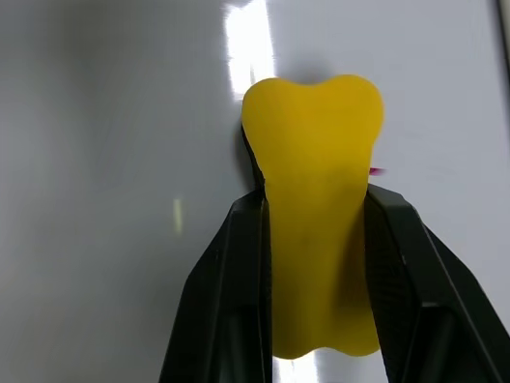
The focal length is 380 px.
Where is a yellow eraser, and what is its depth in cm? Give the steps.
Location: (315, 216)
Edges: (311, 84), (323, 346)
Size in the image = √((323 - 311)² + (346 - 84)²) = 262 px
True size ≈ 6.3 cm
Depth = focal length · true size / size in the image = 380 · 6.3 / 262 = 9.1 cm
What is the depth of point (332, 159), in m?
0.089
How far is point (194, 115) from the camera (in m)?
0.107
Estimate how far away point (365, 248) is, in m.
0.089
